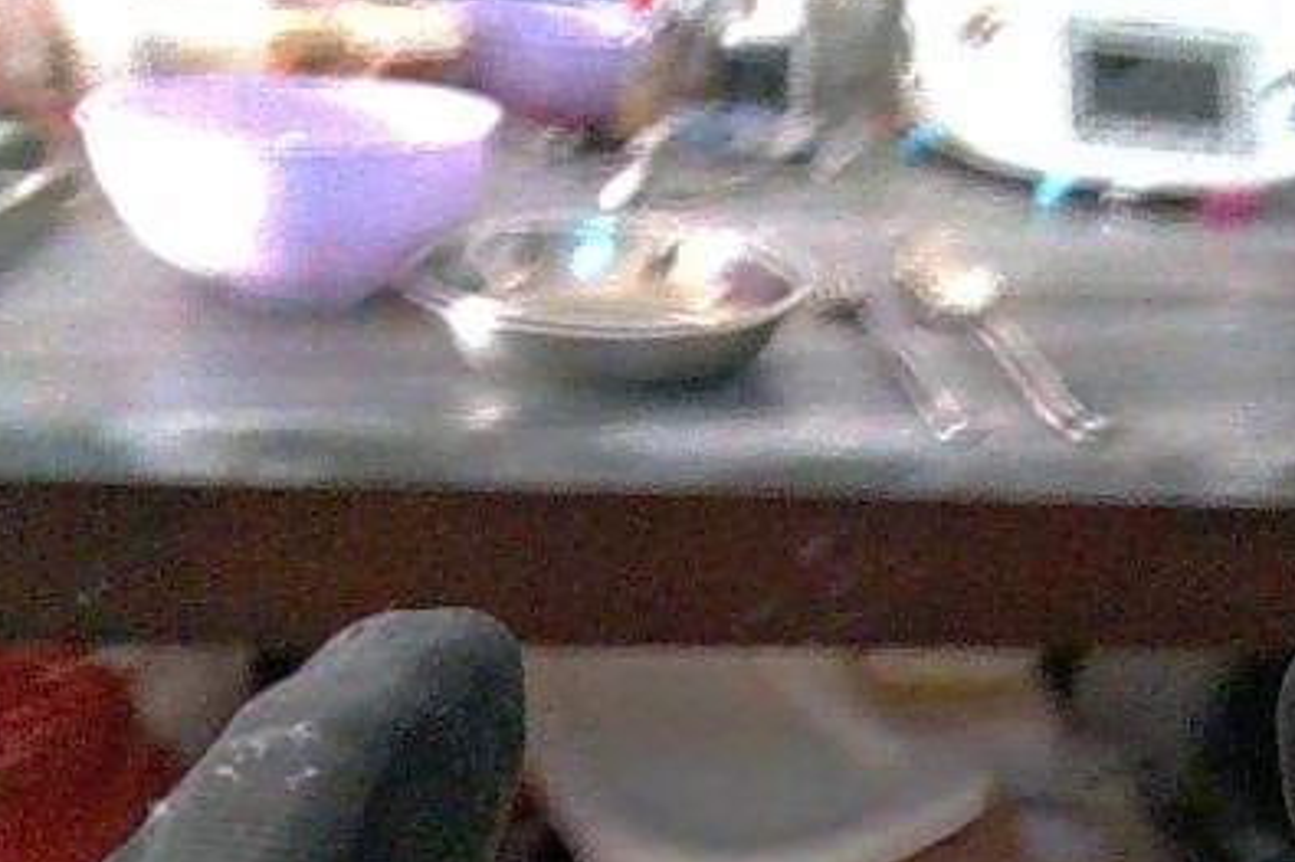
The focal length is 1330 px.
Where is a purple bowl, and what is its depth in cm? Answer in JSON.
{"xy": [290, 188], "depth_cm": 42.3}
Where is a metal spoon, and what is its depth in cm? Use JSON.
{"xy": [952, 286], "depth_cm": 55.3}
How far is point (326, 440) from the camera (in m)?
0.386
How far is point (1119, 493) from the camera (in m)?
0.430
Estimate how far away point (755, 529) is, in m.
0.421
